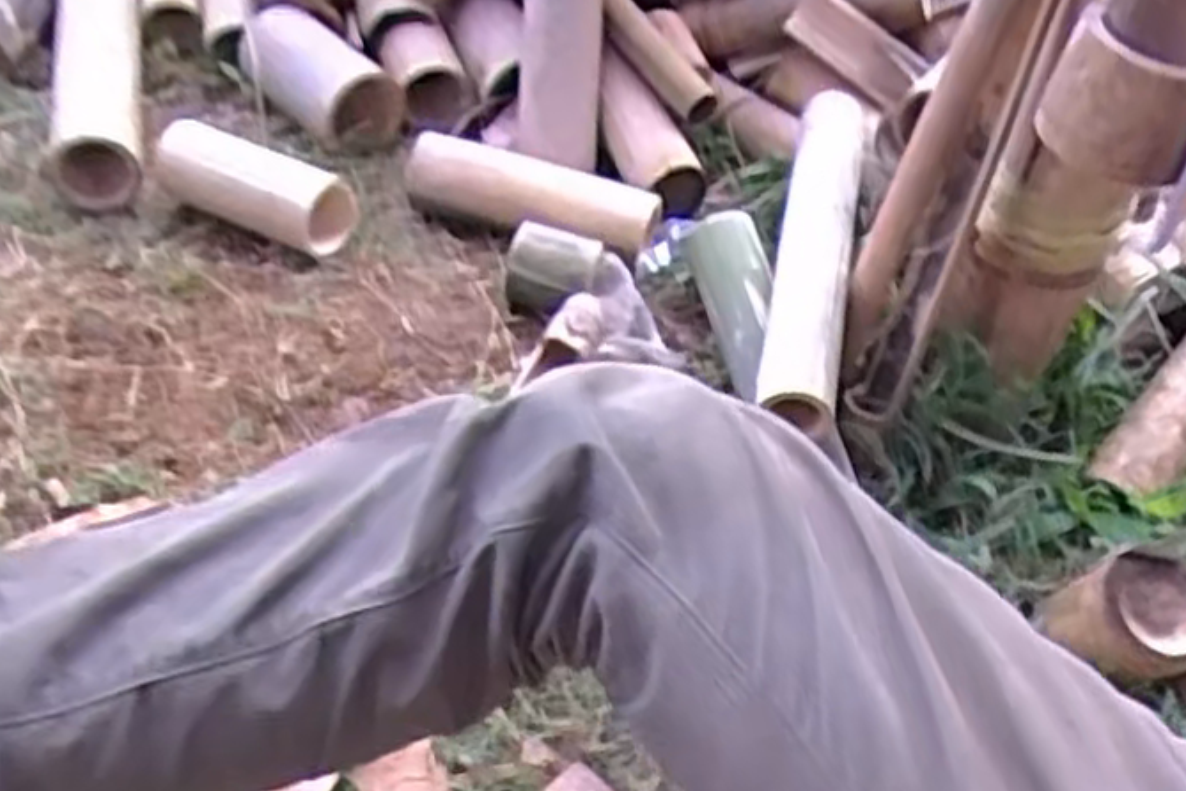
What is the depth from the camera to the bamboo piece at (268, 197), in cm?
97.9
